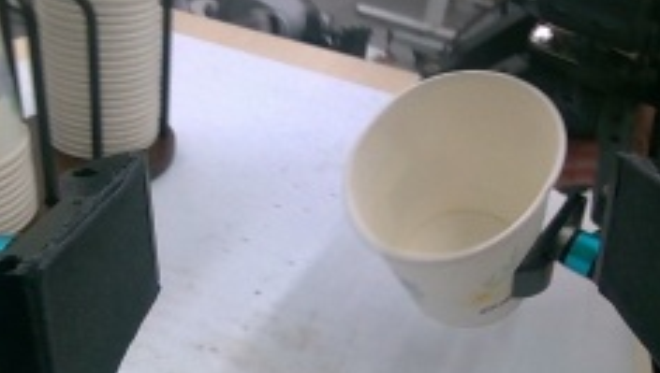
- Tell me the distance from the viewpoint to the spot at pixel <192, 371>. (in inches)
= 11.0
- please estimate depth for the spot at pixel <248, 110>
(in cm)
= 51.0
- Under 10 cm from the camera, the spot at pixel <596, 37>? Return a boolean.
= false
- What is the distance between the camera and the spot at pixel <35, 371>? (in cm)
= 6.8
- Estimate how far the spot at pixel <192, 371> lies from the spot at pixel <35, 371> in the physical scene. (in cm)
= 22.3
